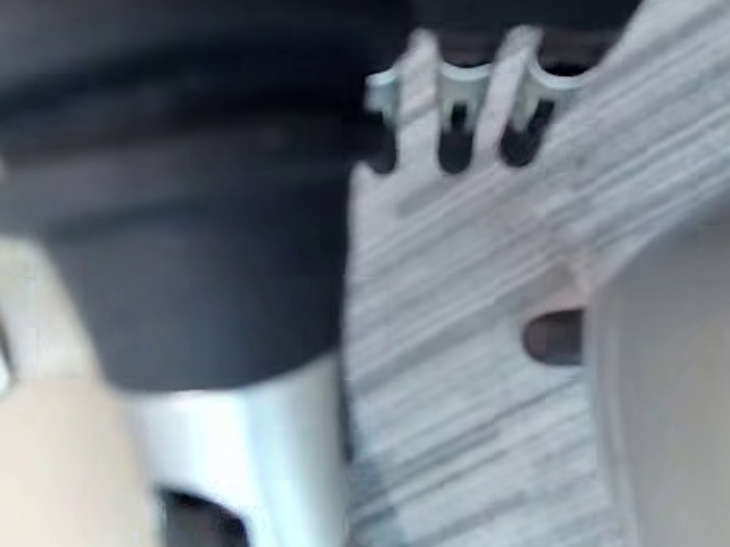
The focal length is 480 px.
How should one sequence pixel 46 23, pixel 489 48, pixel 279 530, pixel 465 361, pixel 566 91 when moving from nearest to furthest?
pixel 46 23
pixel 279 530
pixel 489 48
pixel 566 91
pixel 465 361

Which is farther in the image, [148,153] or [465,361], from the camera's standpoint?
[465,361]

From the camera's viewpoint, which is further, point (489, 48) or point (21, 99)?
point (489, 48)

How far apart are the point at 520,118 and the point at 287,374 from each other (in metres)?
0.120

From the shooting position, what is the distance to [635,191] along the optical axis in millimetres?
535

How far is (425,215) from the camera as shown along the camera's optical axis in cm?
63.8

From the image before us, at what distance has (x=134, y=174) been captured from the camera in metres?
0.049

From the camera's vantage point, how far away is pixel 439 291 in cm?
60.3

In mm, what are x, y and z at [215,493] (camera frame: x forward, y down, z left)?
(61, 28, 19)

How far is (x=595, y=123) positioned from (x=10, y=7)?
2.093ft

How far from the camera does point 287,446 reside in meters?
0.062

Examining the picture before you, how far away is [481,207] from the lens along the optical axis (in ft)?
1.993

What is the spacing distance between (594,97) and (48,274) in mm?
607

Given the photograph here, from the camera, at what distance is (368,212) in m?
0.681

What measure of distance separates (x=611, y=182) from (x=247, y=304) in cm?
58.7

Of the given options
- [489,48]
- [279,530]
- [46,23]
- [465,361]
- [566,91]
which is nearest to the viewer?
[46,23]

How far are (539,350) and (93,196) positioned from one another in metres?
0.545

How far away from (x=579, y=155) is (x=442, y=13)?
0.563 meters

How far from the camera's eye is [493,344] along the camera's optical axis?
1.836ft

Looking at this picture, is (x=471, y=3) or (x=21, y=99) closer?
(x=21, y=99)

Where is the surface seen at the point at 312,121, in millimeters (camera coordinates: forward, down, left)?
(54, -17, 6)

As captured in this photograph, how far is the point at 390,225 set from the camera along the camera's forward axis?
0.659 meters

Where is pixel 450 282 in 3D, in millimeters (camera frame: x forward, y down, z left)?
(600, 11, -108)
